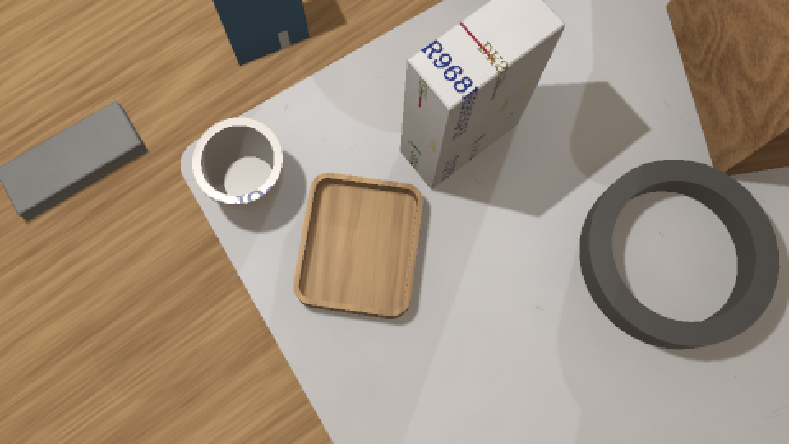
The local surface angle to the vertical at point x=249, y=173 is 90 deg.
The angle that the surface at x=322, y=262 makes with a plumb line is 90 deg.
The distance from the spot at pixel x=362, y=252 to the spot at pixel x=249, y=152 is 9 cm.
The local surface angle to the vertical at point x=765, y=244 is 90 deg.
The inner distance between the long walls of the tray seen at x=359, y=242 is 6 cm.
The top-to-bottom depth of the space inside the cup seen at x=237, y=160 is 4 cm.
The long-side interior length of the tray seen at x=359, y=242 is 7 cm.
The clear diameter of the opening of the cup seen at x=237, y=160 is 4 cm.
